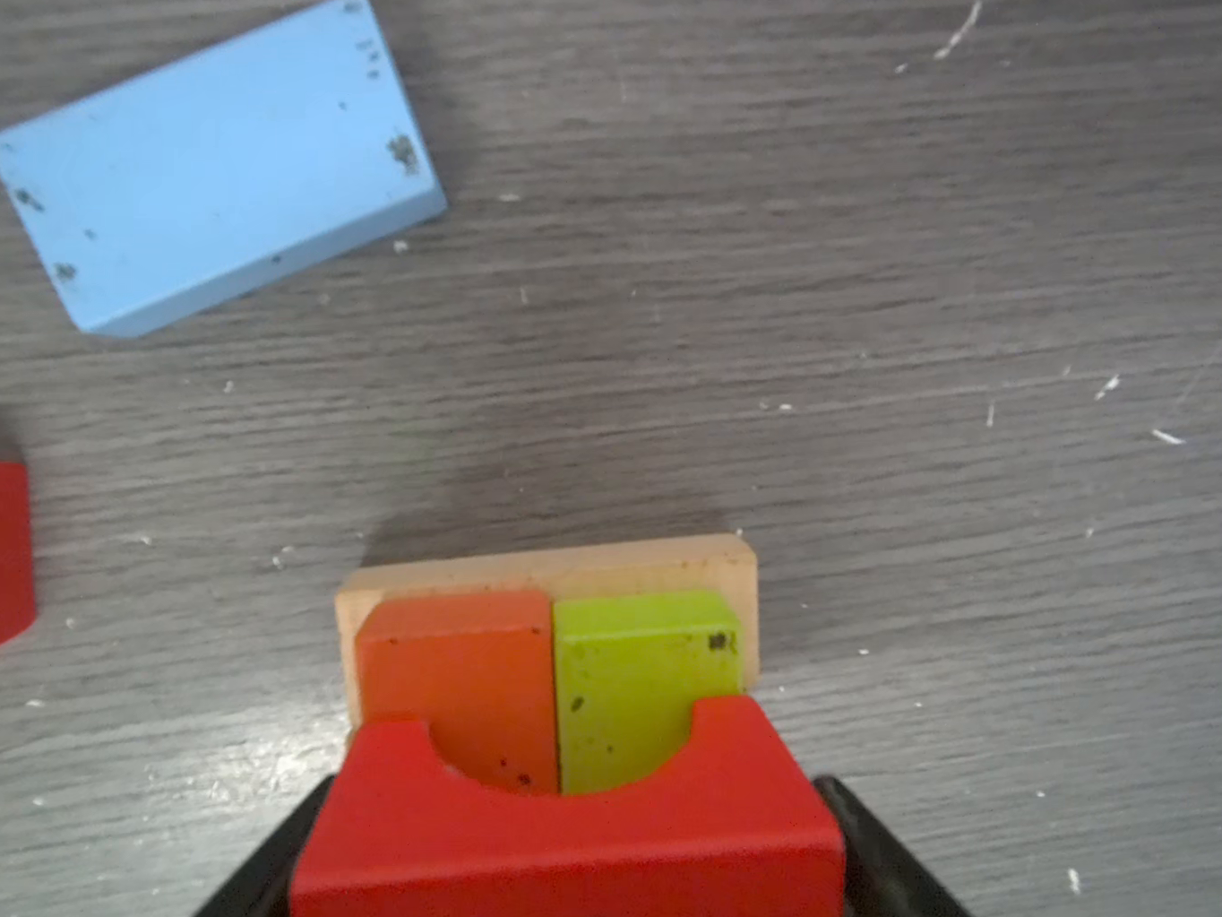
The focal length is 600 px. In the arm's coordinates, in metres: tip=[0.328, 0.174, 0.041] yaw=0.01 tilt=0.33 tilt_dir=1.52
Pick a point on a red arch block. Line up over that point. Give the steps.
Red arch block: at (397, 910)
Where the gripper would land: (583, 696)
Error right in the picture ≈ -0.020 m
Error up in the picture ≈ 0.009 m (measured parallel to the ground, though from here the point appears below the landing spot)
Picture right, in the arm's axes = (cos(yaw), sin(yaw)) = (cos(0.01), sin(0.01)) = (1.000, 0.010)
Picture up, in the arm's axes = (-sin(yaw), cos(yaw)) = (-0.010, 1.000)
Move = error right × picture right + error up × picture up = -0.020 × (1.000, 0.010) + 0.009 × (-0.010, 1.000) = (-0.020, 0.009) m
Goal = tip + move = (0.328, 0.174) + (-0.020, 0.009) = (0.308, 0.183) m
Distance to move = √((-0.020)² + 0.009²) = 0.022 m
Lined up already (within 0.02 m)? 0.022 ≥ 0.02, so no
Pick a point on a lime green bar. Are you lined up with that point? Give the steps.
Lime green bar: at (648, 652)
Where the gripper would land: (583, 696)
Error right in the picture ≈ 0.010 m
Error up in the picture ≈ 0.022 m
Picture right, in the arm's axes = (cos(yaw), sin(yaw)) = (cos(0.01), sin(0.01)) = (1.000, 0.010)
Picture up, in the arm's axes = (-sin(yaw), cos(yaw)) = (-0.010, 1.000)
Move = error right × picture right + error up × picture up = 0.010 × (1.000, 0.010) + 0.022 × (-0.010, 1.000) = (0.010, 0.022) m
Goal = tip + move = (0.328, 0.174) + (0.010, 0.022) = (0.338, 0.196) m
Distance to move = √(0.010² + 0.022²) = 0.024 m
Lined up (within 0.02 m)? 0.024 ≥ 0.02, so no
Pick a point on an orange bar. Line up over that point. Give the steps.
Orange bar: at (456, 655)
Where the gripper would land: (583, 696)
Error right in the picture ≈ -0.019 m
Error up in the picture ≈ 0.023 m
Picture right, in the arm's axes = (cos(yaw), sin(yaw)) = (cos(0.01), sin(0.01)) = (1.000, 0.010)
Picture up, in the arm's axes = (-sin(yaw), cos(yaw)) = (-0.010, 1.000)
Move = error right × picture right + error up × picture up = -0.019 × (1.000, 0.010) + 0.023 × (-0.010, 1.000) = (-0.019, 0.023) m
Goal = tip + move = (0.328, 0.174) + (-0.019, 0.023) = (0.309, 0.197) m
Distance to move = √((-0.019)² + 0.023²) = 0.030 m
Lined up already (within 0.02 m)? 0.030 ≥ 0.02, so no
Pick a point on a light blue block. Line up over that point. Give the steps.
Light blue block: at (199, 181)
Where the gripper would land: (583, 696)
Error right in the picture ≈ -0.059 m
Error up in the picture ≈ 0.090 m
Picture right, in the arm's axes = (cos(yaw), sin(yaw)) = (cos(0.01), sin(0.01)) = (1.000, 0.010)
Picture up, in the arm's axes = (-sin(yaw), cos(yaw)) = (-0.010, 1.000)
Move = error right × picture right + error up × picture up = -0.059 × (1.000, 0.010) + 0.090 × (-0.010, 1.000) = (-0.060, 0.089) m
Goal = tip + move = (0.328, 0.174) + (-0.060, 0.089) = (0.268, 0.263) m
Distance to move = √((-0.060)² + 0.089²) = 0.107 m
Lined up already (within 0.02 m)? 0.107 ≥ 0.02, so no
